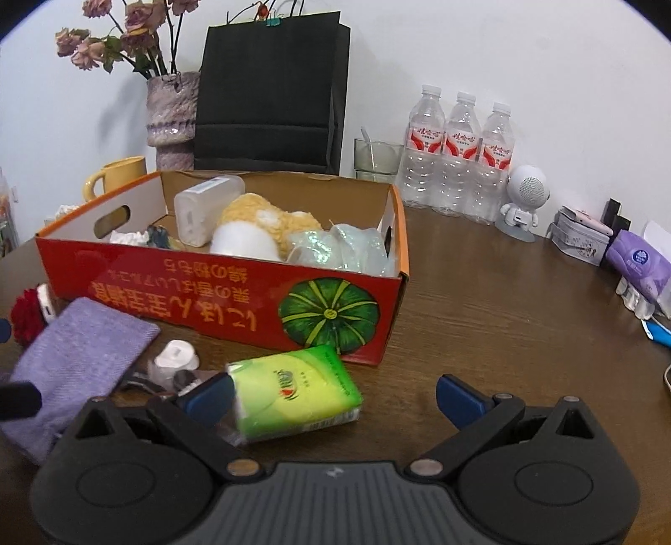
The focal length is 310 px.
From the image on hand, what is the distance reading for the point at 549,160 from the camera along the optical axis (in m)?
0.443

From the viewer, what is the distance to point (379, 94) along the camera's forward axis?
0.466 meters

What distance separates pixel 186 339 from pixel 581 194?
692 mm

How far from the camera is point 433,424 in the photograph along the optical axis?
0.169m

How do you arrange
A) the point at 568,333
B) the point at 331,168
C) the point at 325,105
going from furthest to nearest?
1. the point at 331,168
2. the point at 325,105
3. the point at 568,333

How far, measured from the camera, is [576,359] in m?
0.225

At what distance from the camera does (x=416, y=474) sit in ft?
0.177

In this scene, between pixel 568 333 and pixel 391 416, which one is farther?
pixel 568 333

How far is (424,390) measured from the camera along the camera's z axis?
191 mm

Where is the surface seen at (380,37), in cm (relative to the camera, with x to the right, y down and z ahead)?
(7.8, -47.0, 40.0)

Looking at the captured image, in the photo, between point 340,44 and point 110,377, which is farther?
point 340,44

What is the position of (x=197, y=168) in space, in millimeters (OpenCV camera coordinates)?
(-255, -244, 491)

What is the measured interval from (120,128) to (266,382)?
0.849 m

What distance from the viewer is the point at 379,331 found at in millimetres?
183

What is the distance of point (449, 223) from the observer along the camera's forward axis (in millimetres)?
480

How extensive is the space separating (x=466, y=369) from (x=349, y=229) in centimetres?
13.4

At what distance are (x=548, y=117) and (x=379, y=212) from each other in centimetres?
41.2

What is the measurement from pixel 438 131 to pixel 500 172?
12.6 centimetres

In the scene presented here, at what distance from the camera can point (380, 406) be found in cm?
17.9

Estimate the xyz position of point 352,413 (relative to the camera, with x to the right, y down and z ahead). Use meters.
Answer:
(0.008, 0.059, 0.158)

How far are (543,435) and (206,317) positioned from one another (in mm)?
197

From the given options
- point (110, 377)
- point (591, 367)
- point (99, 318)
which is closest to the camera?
point (110, 377)

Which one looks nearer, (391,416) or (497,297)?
(391,416)
